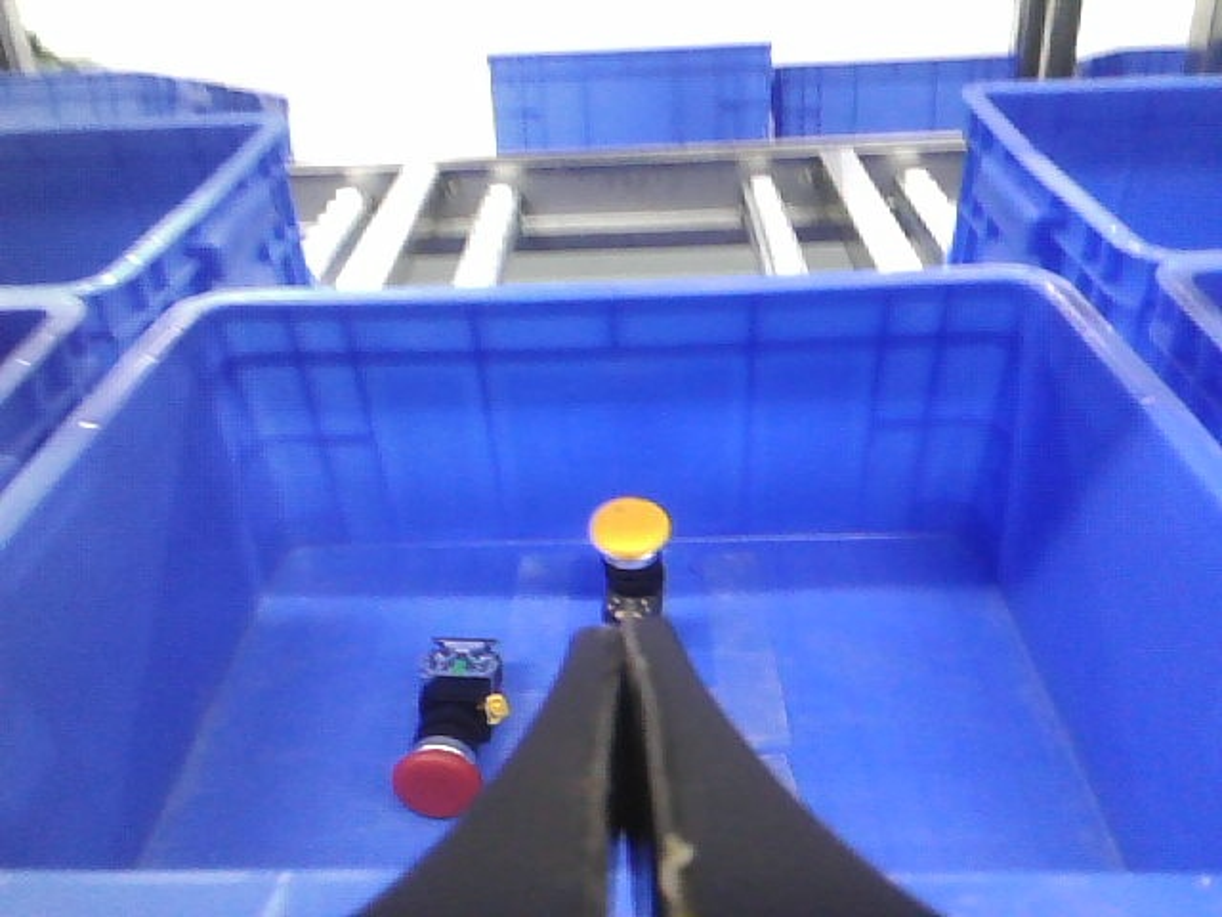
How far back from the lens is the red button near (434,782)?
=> Roughly 39.8 centimeters
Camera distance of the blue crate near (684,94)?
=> Roughly 144.4 centimeters
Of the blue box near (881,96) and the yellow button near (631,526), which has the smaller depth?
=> The yellow button
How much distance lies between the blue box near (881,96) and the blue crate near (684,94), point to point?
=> Roughly 51.1 centimeters
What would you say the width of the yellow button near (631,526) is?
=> Roughly 3.9 centimeters
